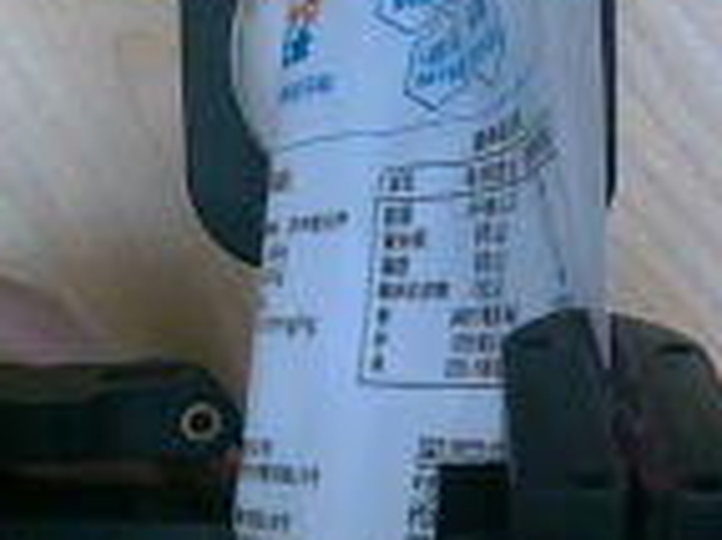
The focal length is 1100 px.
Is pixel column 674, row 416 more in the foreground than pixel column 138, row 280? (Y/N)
Y

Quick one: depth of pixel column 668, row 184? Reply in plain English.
The depth is 26.7 cm.

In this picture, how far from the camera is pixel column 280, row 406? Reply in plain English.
The camera is 14.1 cm from pixel column 280, row 406.

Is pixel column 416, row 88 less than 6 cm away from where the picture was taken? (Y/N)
N

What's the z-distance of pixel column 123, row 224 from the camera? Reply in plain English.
27.5 cm.

